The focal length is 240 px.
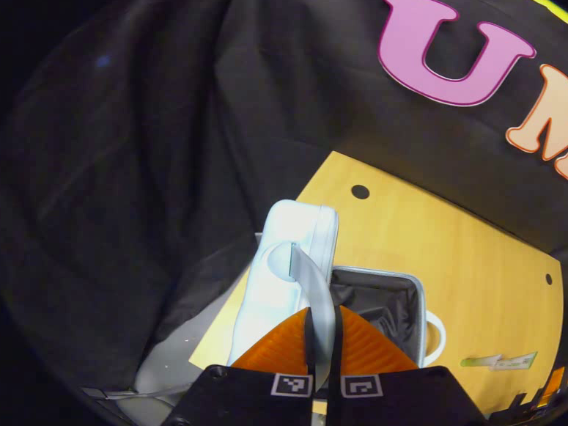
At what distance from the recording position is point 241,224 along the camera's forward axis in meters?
0.99

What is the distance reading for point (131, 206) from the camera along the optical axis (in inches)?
18.85

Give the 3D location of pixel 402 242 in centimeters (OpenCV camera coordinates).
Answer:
(20.1, 5.7, 36.0)

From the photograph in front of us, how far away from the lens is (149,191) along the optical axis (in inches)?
20.47

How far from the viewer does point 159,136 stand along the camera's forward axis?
470mm

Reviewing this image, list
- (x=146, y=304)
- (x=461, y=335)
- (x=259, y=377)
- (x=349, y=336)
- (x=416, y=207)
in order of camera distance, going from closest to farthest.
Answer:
1. (x=259, y=377)
2. (x=349, y=336)
3. (x=461, y=335)
4. (x=416, y=207)
5. (x=146, y=304)

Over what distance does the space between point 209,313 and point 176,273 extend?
1.212 feet

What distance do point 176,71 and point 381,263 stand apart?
2.015ft

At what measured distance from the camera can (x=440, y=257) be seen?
33.5cm

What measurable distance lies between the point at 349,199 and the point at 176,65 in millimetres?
515

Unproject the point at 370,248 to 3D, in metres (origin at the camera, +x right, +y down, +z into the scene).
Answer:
(0.139, 0.065, 0.356)

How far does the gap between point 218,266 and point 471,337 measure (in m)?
0.92

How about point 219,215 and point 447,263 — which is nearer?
point 447,263

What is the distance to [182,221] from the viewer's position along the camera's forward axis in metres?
0.70

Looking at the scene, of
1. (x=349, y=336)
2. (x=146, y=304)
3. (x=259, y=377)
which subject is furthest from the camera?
(x=146, y=304)

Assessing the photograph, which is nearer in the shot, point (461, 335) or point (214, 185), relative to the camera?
point (461, 335)

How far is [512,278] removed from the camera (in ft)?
0.93

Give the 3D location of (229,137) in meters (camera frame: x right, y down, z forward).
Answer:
(-0.185, -0.276, 0.719)

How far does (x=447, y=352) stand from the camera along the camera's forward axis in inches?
8.88

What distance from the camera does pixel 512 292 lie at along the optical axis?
0.865 feet

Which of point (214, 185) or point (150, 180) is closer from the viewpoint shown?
point (150, 180)

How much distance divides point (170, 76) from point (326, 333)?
0.58 m

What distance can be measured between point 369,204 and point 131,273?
25.73 inches
